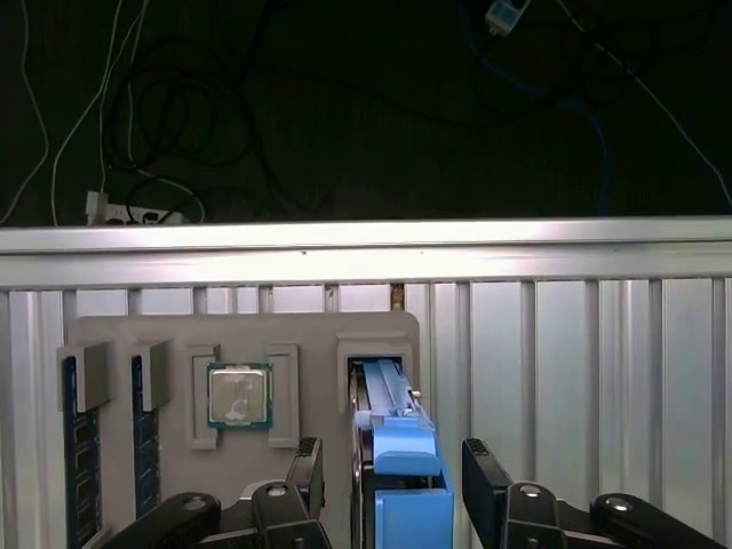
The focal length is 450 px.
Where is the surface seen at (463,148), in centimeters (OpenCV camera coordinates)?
(23.7, -32.1, 109.4)

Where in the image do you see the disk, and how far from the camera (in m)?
[395,423], 0.129 m

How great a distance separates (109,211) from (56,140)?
22.7 cm

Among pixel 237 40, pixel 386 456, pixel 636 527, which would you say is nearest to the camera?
pixel 636 527

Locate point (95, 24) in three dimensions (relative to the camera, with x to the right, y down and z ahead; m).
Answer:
(-0.661, -0.626, 1.094)

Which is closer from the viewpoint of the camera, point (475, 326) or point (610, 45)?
point (475, 326)

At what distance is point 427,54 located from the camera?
1.086 m

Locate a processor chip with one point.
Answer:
(238, 395)

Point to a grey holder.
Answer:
(310,343)

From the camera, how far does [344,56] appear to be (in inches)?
42.72

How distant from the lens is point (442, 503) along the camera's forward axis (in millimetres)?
117

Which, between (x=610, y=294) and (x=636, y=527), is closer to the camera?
(x=636, y=527)

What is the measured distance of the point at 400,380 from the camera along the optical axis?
195 mm

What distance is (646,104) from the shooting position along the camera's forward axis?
110.0 cm

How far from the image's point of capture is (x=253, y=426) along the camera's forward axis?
257 millimetres

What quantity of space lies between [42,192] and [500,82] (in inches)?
45.30

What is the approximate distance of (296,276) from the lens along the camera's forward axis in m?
0.275

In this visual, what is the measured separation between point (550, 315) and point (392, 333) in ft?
0.325

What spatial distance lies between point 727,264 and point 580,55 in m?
1.021

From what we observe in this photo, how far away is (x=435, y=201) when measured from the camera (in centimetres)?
109.4
